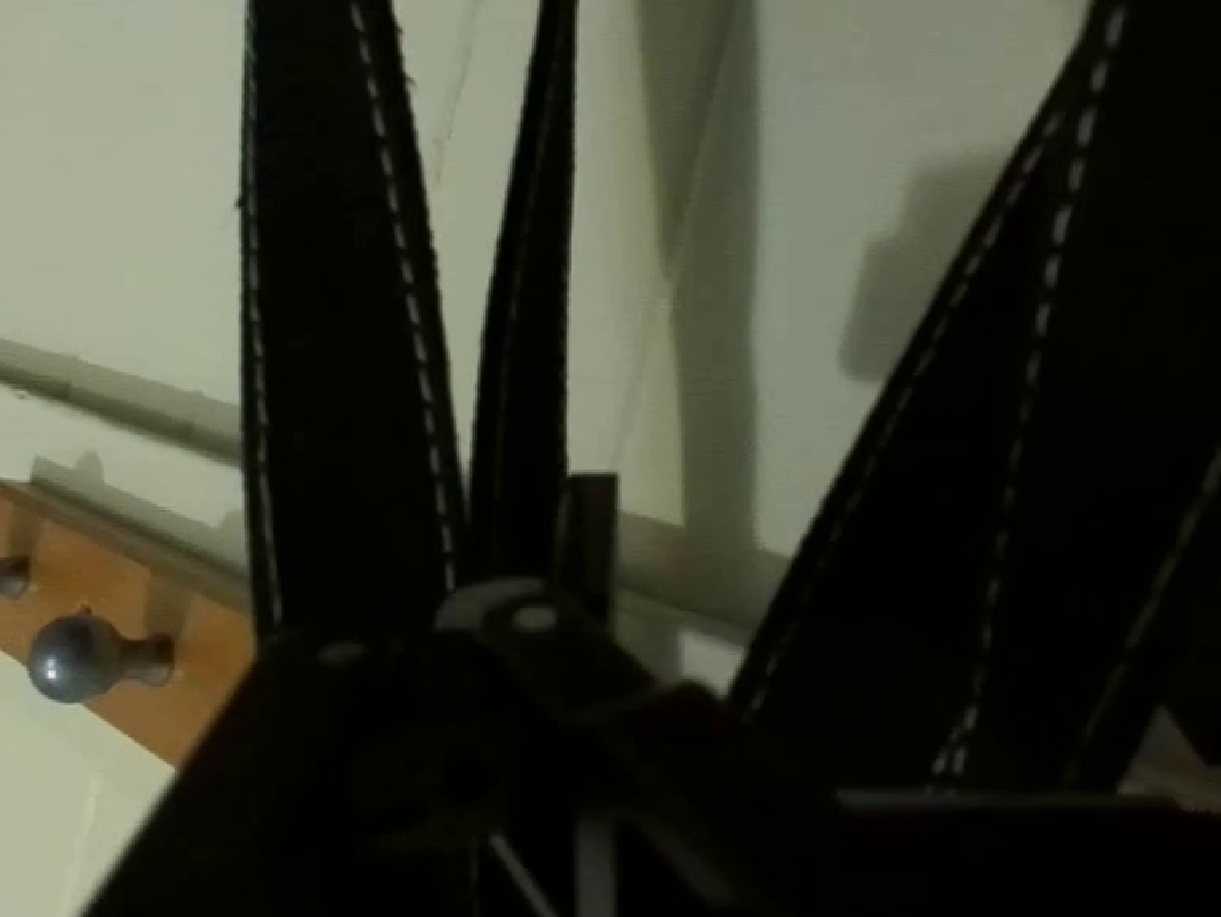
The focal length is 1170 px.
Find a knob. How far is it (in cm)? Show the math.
Pixel: (85, 659)
Edge pixels: (90, 613), (107, 689)
Size in the image = √((107 - 90)² + (689 - 613)²) = 78 px
True size ≈ 1.7 cm
Distance from the camera = focal length · true size / size in the image = 1170 · 1.7 / 78 = 25.5 cm
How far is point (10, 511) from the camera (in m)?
0.338
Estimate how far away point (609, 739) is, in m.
0.093
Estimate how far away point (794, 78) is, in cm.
24.8
